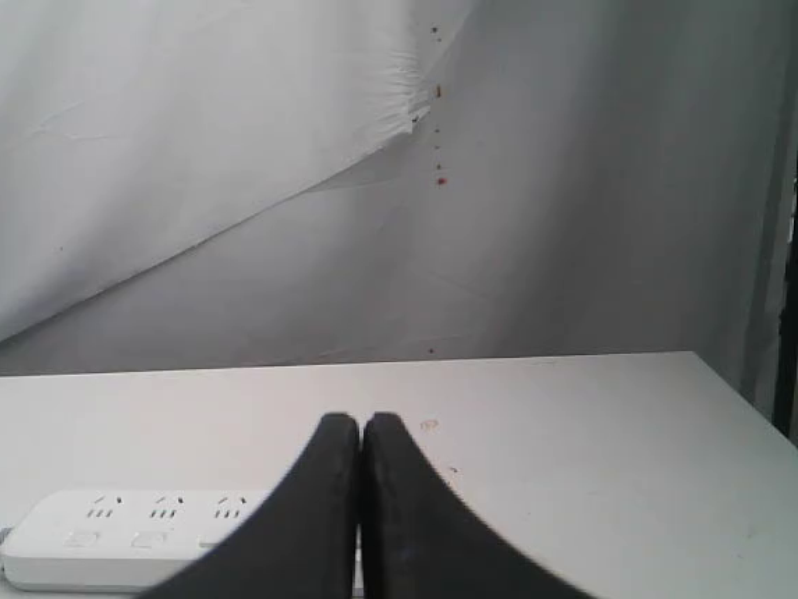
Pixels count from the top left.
How far is the power strip at (x=84, y=539) in front of your fingers, counting only the gripper's forward direction?
A) 62 millimeters
B) 31 millimeters
C) 123 millimeters
D) 244 millimeters
D
what correction lines the end effector up with the power strip at (x=84, y=539)? horizontal and vertical
A) right: 160 millimeters, then up: 205 millimeters
B) right: 160 millimeters, then down: 205 millimeters
C) left: 160 millimeters, then down: 205 millimeters
D) left: 160 millimeters, then up: 205 millimeters
C
